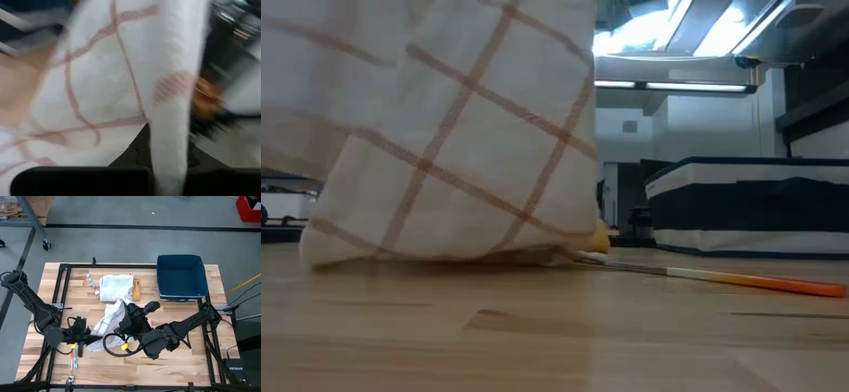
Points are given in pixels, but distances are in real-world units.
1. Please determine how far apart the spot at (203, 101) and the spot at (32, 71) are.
1.104 meters
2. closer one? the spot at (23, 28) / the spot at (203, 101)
the spot at (23, 28)
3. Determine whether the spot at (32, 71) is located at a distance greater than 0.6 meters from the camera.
nope
